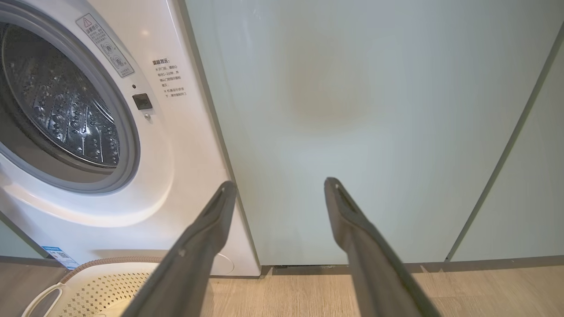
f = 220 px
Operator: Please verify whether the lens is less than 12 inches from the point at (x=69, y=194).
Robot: no
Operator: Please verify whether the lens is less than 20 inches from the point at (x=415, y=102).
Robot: yes
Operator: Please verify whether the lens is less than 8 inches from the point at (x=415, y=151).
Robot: no
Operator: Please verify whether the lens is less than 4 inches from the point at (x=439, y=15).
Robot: no
